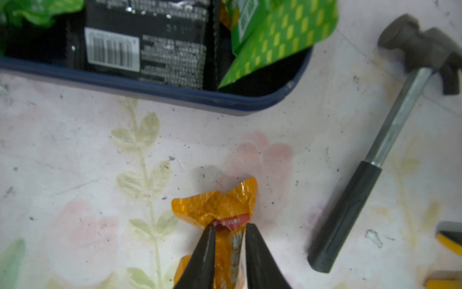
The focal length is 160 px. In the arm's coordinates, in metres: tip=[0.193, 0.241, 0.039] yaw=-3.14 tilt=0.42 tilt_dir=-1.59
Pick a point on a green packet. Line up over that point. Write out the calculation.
Green packet: pixel (284, 27)
Going straight down, the gripper lands at: (229, 234)
Gap right in the image ≈ 0.018 m
Gap up in the image ≈ 0.089 m
Image right, in the arm's axes = (cos(yaw), sin(yaw)) = (cos(-3.14), sin(-3.14)) = (-1.000, -0.002)
Image up, in the arm's axes = (-sin(yaw), cos(yaw)) = (0.002, -1.000)
Move = gap right · image right + gap up · image up = 0.018 · (-1.000, -0.002) + 0.089 · (0.002, -1.000) = (-0.018, -0.089) m
Goal = tip + move = (0.193, 0.241) + (-0.018, -0.089) = (0.175, 0.152) m
Distance to move = √((-0.018)² + (-0.089)²) = 0.091 m
Lined up to begin with (within 0.02 m)? 0.091 ≥ 0.02, so no
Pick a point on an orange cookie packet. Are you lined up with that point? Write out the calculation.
Orange cookie packet: pixel (217, 208)
Going straight down, the gripper lands at: (229, 234)
Gap right in the image ≈ -0.007 m
Gap up in the image ≈ 0.014 m
Image right, in the arm's axes = (cos(yaw), sin(yaw)) = (cos(-3.14), sin(-3.14)) = (-1.000, -0.002)
Image up, in the arm's axes = (-sin(yaw), cos(yaw)) = (0.002, -1.000)
Move = gap right · image right + gap up · image up = -0.007 · (-1.000, -0.002) + 0.014 · (0.002, -1.000) = (0.007, -0.014) m
Goal = tip + move = (0.193, 0.241) + (0.007, -0.014) = (0.200, 0.227) m
Distance to move = √(0.007² + (-0.014)²) = 0.016 m
Lined up (within 0.02 m)? 0.016 < 0.02, so yes
